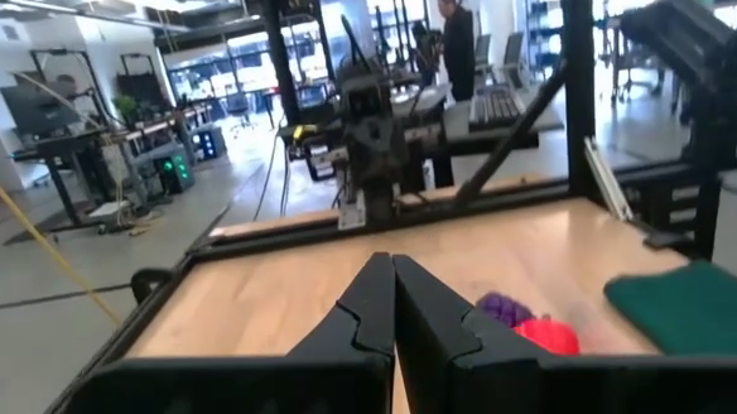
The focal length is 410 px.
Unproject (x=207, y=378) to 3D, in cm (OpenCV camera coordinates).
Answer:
(-1.4, 1.5, 3.5)

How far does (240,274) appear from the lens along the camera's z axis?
0.682m

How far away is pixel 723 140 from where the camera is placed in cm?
70.9

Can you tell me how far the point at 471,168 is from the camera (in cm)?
106.1

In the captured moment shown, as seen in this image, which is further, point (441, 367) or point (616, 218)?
point (616, 218)

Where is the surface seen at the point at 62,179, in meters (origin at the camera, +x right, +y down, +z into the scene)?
(-3.101, -0.275, 4.015)

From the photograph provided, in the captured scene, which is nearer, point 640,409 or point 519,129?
point 640,409

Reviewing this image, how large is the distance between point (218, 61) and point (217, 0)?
70.0 centimetres

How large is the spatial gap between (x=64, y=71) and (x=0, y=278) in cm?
243.4

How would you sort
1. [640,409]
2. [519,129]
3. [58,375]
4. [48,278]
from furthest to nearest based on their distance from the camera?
[48,278] > [58,375] > [519,129] > [640,409]

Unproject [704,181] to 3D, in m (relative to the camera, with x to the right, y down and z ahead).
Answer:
(0.581, -0.045, 0.714)

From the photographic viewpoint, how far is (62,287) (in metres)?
2.890

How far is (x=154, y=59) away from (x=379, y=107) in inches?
207.51

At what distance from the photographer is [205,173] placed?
528.4 cm

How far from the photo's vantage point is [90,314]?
242.9 cm

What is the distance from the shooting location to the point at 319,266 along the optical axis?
65.5 centimetres

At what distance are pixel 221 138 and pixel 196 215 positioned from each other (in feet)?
5.466

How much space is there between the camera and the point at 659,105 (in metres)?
4.279

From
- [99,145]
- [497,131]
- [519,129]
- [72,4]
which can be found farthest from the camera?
[72,4]

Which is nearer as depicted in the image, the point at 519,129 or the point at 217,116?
the point at 519,129

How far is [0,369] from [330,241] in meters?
2.363

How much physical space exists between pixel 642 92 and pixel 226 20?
511.4cm

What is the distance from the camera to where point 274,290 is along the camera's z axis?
61.0cm
